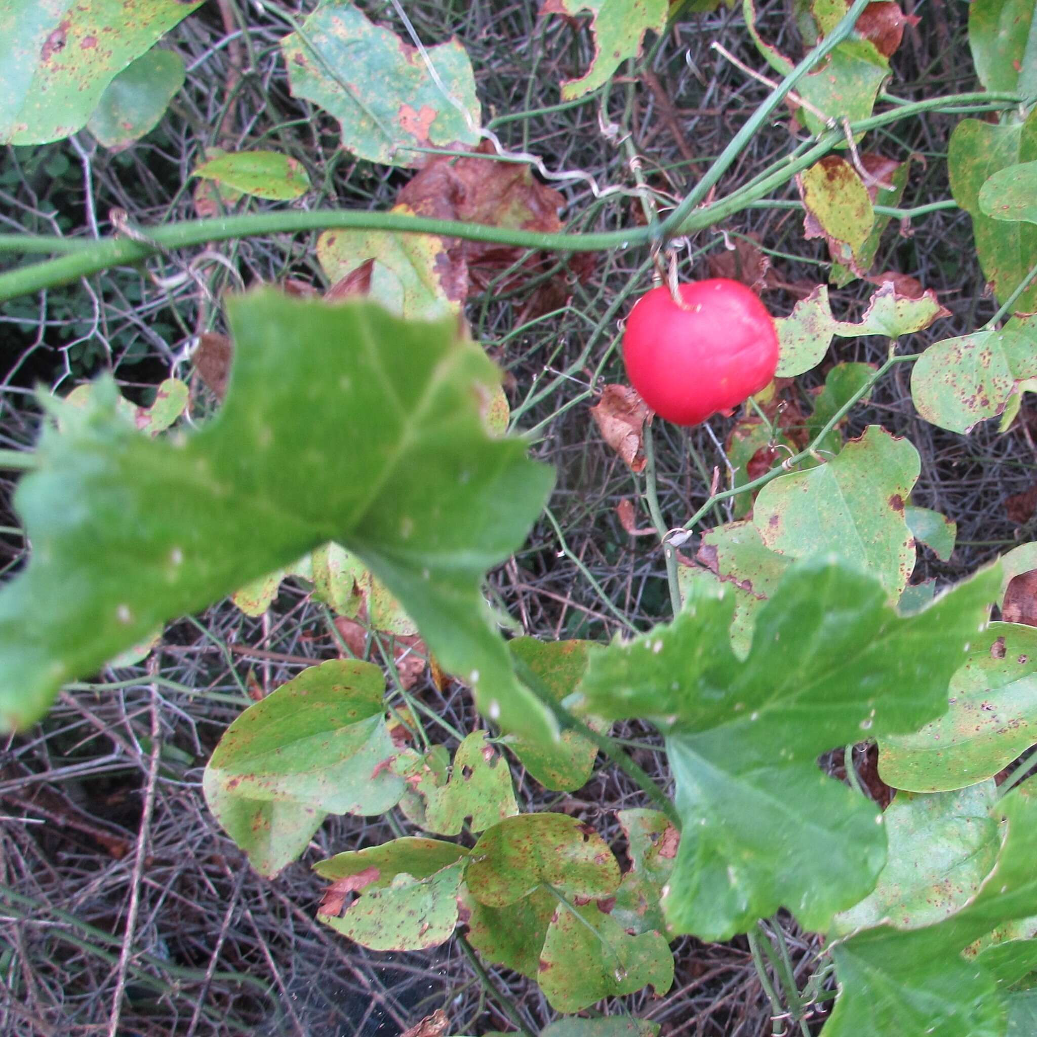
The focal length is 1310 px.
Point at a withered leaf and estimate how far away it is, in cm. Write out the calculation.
Location: (622, 423)
Endpoints: (612, 385), (637, 471)
Size in the image = √((637 - 612)² + (471 - 385)²) = 90 px
True size ≈ 2.4 cm
Depth = focal length · true size / size in the image = 1310 · 2.4 / 90 = 34.9 cm
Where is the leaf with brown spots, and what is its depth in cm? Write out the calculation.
Location: (306, 753)
Endpoints: (212, 811), (383, 703)
Size in the image = √((383 - 212)² + (811 - 703)²) = 202 px
True size ≈ 4.7 cm
Depth = focal length · true size / size in the image = 1310 · 4.7 / 202 = 30.5 cm
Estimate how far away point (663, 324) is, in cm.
28.2
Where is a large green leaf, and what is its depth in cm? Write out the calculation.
Location: (781, 735)
Endpoints: (672, 928), (868, 576)
Size in the image = √((868 - 672)² + (928 - 576)²) = 403 px
True size ≈ 6.9 cm
Depth = focal length · true size / size in the image = 1310 · 6.9 / 403 = 22.4 cm
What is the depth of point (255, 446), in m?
0.180
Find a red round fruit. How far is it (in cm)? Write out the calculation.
Location: (699, 349)
Endpoints: (627, 371), (773, 327)
Size in the image = √((773 - 627)² + (371 - 327)²) = 152 px
True size ≈ 3.3 cm
Depth = focal length · true size / size in the image = 1310 · 3.3 / 152 = 28.4 cm
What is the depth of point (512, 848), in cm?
29.9
